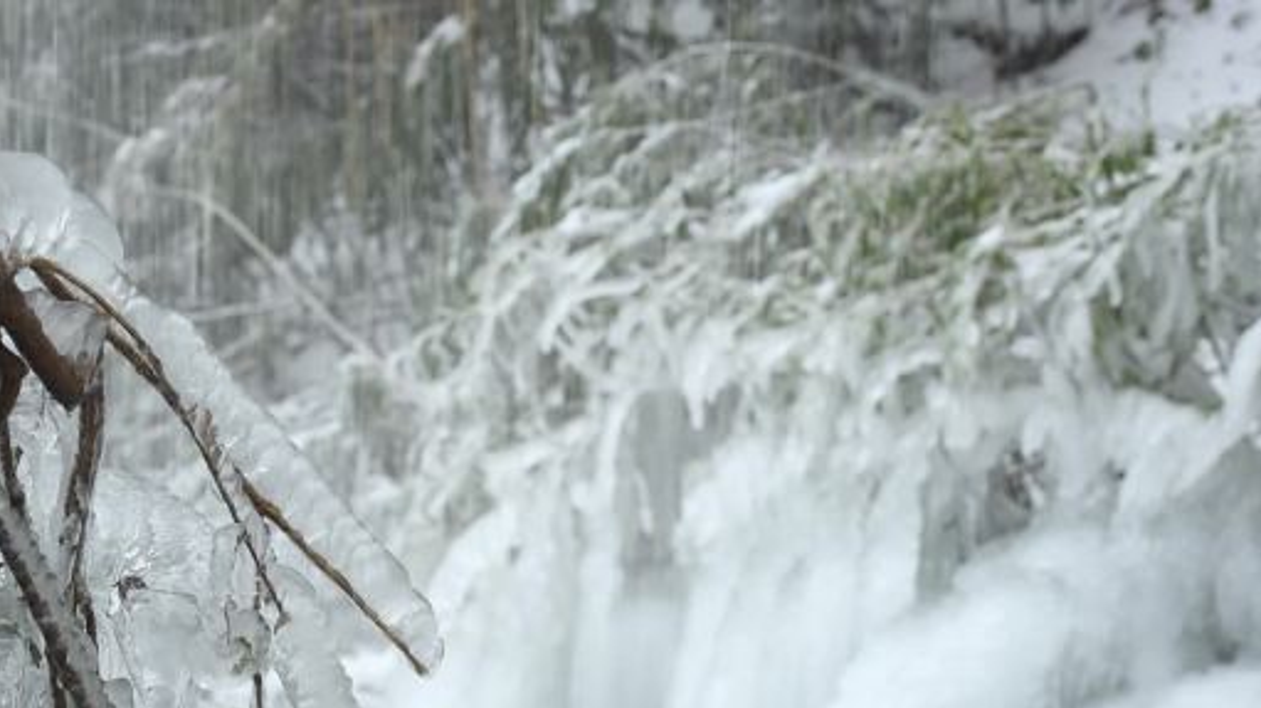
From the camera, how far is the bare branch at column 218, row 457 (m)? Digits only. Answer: 1.37
